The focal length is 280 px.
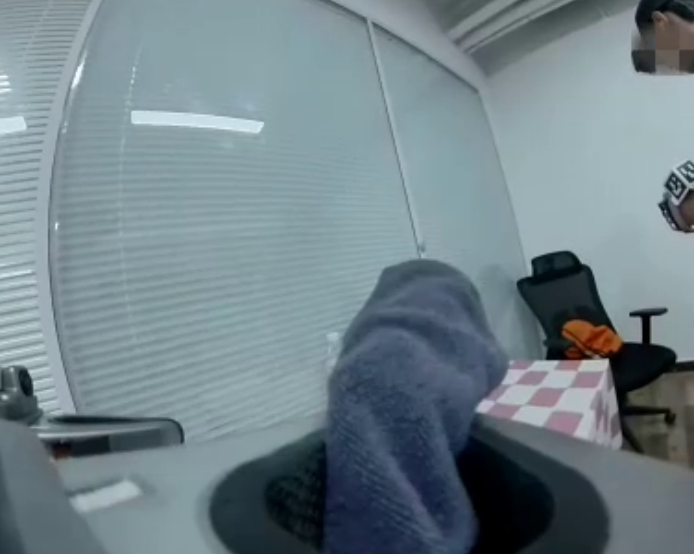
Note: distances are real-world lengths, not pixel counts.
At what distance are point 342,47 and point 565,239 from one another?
5.791 feet

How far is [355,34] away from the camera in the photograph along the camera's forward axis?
3.533 feet

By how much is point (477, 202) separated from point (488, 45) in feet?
5.609

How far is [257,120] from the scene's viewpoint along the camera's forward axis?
0.785 m

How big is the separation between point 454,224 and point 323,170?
27.71 inches

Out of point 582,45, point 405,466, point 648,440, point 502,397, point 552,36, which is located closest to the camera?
point 405,466

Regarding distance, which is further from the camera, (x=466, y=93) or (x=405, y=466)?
(x=466, y=93)

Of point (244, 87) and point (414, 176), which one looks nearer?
point (244, 87)

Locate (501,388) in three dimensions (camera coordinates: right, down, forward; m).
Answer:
(0.370, 0.284, 0.592)

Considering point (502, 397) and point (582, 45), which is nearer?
point (502, 397)

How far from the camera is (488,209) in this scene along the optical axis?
1.504 m

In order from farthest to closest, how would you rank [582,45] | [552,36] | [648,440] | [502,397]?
[552,36]
[582,45]
[648,440]
[502,397]

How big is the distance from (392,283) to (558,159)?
2148mm

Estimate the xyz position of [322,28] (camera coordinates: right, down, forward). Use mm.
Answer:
(-161, -1045, 971)

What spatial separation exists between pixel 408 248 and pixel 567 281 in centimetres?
117.0

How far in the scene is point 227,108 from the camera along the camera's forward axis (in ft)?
2.415

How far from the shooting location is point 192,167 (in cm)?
67.5

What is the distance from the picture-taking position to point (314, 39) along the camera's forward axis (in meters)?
0.939

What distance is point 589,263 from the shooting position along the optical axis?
1.397m

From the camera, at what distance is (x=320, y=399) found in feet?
2.542

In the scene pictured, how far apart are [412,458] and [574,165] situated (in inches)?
85.54

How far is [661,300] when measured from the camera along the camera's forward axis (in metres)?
1.042

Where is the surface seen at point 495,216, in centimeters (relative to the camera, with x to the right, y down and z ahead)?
(91.3, -38.1, 154.4)
